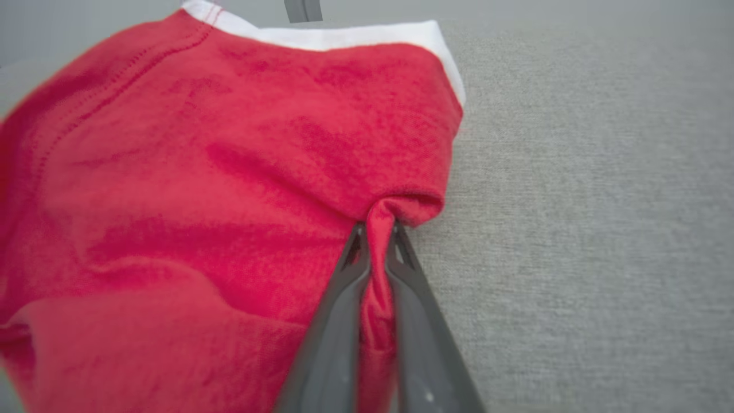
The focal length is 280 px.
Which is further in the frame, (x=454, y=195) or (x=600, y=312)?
(x=454, y=195)

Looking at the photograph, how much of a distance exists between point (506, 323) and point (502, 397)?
24 mm

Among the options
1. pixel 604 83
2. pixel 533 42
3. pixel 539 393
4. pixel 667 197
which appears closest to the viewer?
pixel 539 393

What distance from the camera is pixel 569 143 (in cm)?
15.0

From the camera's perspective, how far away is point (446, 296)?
0.110 meters

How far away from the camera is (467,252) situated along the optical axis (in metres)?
0.119

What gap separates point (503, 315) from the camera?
4.13 inches

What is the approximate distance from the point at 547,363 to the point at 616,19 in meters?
0.313

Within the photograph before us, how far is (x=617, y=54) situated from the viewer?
20.2 cm

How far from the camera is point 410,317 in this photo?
0.219 ft

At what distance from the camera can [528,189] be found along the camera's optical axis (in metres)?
0.135

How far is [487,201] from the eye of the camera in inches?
5.19

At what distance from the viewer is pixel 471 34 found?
236 mm

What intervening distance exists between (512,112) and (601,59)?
0.103m

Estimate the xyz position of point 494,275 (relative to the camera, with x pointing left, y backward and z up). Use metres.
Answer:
(-0.051, -0.113, -0.028)

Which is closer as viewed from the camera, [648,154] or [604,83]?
[648,154]

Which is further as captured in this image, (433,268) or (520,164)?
(520,164)

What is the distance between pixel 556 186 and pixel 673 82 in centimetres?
14.3

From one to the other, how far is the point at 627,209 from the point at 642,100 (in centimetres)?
9.6

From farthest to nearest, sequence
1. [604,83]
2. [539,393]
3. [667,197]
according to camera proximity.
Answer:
[604,83], [667,197], [539,393]

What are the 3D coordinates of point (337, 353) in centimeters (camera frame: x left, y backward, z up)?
(0.6, -6.1, -3.2)

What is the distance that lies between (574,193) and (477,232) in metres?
0.053

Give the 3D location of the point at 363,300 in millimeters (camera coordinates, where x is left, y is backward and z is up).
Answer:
(1, -76, -26)
